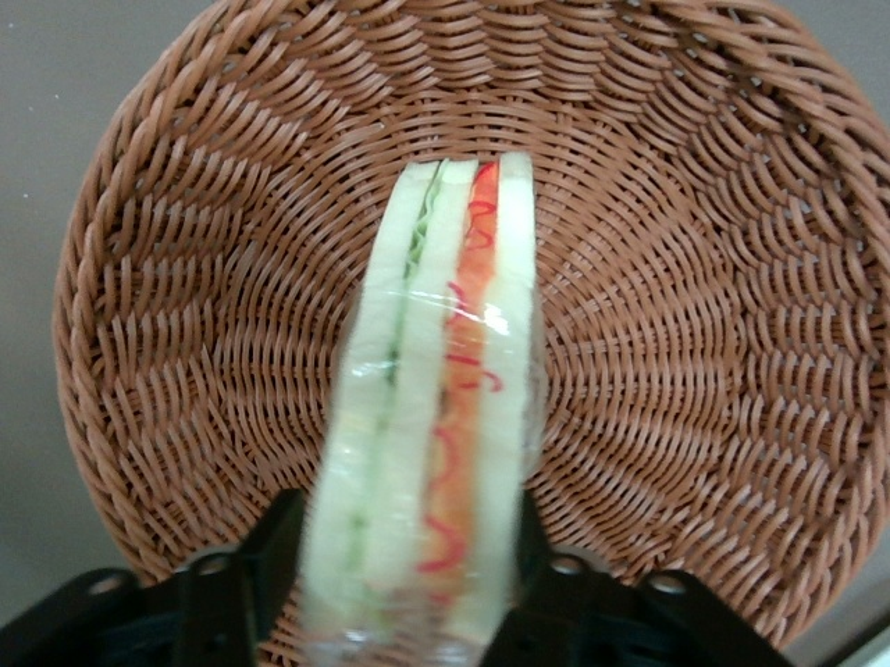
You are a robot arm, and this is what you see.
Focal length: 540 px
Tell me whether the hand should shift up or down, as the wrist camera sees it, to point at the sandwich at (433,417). up
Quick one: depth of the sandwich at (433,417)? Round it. approximately 5 inches
